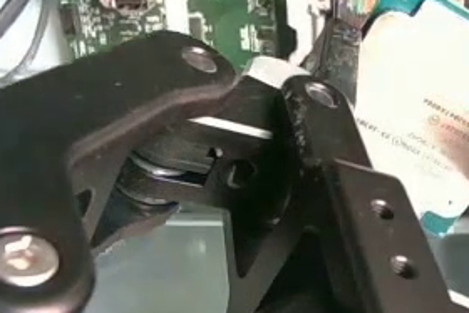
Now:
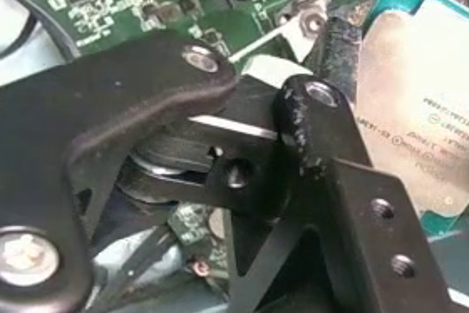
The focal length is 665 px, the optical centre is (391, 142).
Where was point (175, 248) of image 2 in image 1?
hidden
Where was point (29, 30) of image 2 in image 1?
out of view
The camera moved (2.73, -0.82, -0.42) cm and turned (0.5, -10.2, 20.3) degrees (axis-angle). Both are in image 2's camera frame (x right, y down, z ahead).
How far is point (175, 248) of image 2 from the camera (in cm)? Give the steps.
Match in image 1: hidden, so can't triangulate
Depth by eye ≈ 34.7 cm
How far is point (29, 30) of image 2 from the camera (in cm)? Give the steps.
Match in image 1: out of view, so can't triangulate
Depth by eye ≈ 28.4 cm
